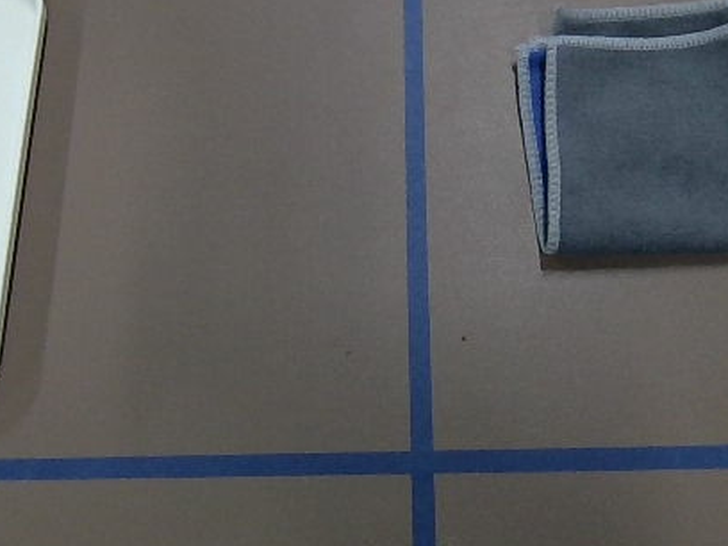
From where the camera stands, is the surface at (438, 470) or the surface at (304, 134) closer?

The surface at (438, 470)

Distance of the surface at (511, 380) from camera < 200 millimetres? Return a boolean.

False

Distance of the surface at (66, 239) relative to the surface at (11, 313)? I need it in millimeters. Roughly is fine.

46 millimetres

